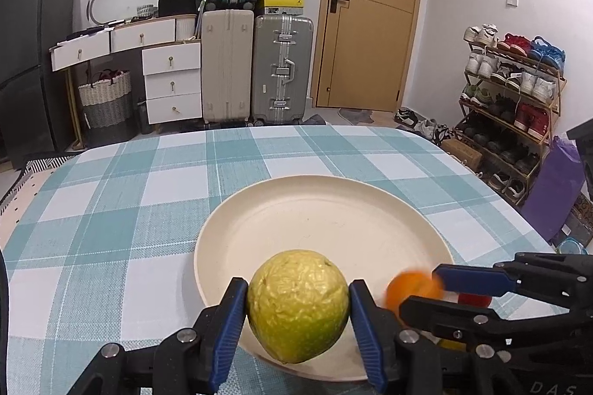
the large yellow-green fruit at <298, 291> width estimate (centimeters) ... 4
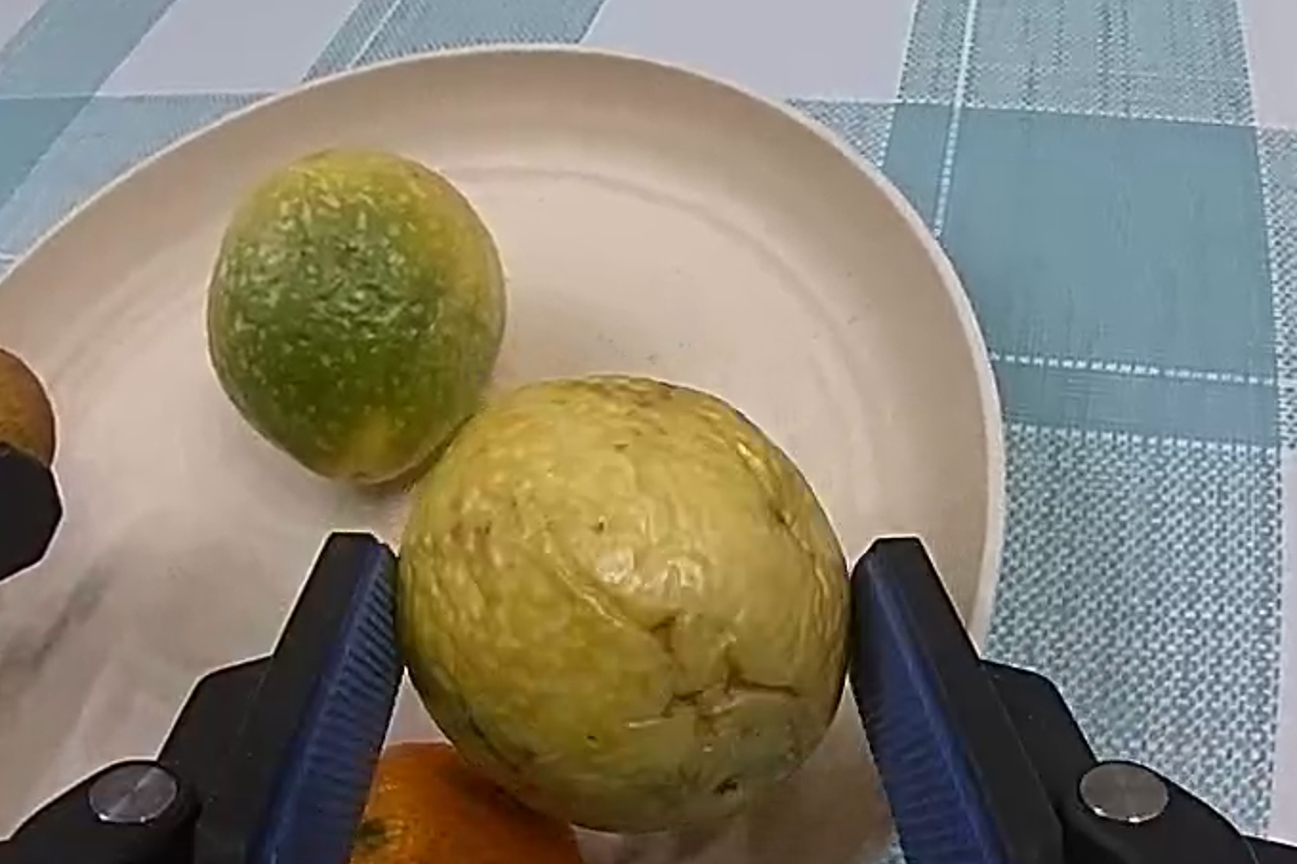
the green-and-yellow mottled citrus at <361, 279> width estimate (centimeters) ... 4
